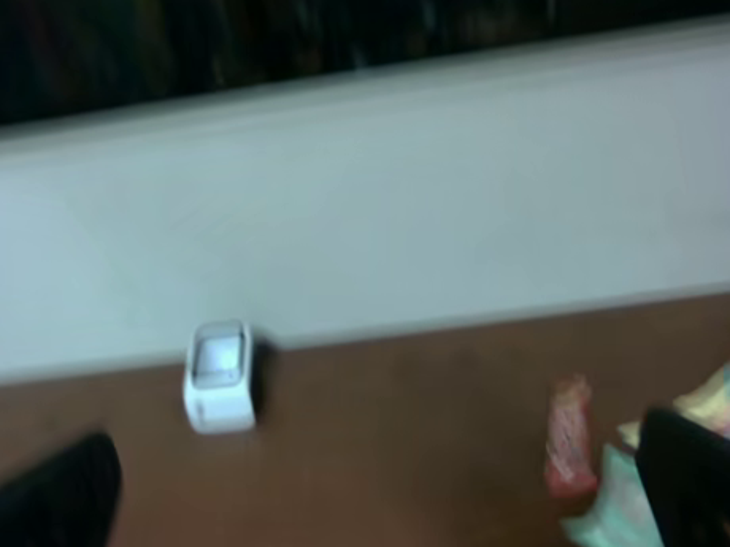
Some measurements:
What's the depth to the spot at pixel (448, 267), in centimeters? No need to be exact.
75 centimeters
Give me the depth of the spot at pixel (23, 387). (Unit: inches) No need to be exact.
33 inches
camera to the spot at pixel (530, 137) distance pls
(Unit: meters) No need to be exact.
0.65 meters
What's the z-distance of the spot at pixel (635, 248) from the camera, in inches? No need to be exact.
29 inches
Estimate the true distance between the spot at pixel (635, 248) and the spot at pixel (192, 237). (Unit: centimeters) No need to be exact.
63 centimeters
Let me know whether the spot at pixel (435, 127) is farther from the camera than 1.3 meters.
no
